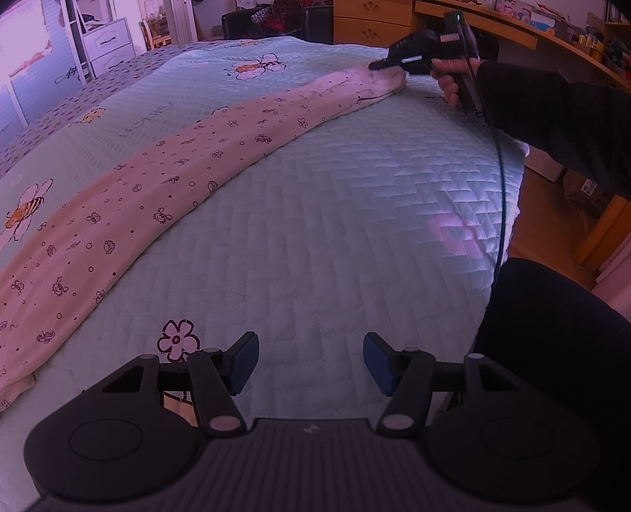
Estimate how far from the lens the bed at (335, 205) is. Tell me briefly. The bed at (335, 205) sits 9.4 in from the camera.
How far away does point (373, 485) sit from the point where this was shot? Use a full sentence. From the viewpoint of this photo, point (373, 485) is 1.6 in away.
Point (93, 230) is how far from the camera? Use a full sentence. The distance from the camera to point (93, 230) comes out to 8.5 in.
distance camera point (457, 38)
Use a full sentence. As far as I can tell, point (457, 38) is 10.5 in from the camera.
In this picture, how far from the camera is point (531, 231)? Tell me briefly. Point (531, 231) is at a depth of 39.3 in.
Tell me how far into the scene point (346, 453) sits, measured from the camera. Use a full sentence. From where the picture was taken, point (346, 453) is about 2.0 in away.
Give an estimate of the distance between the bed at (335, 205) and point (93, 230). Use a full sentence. As the crow flies, the bed at (335, 205) to point (93, 230) is 8.8 in.
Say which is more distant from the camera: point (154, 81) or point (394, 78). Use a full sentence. Checking point (154, 81) against point (394, 78), the farther from the camera turns out to be point (154, 81).
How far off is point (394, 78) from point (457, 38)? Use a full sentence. Point (394, 78) lies at a distance from point (457, 38) of about 5.6 in.
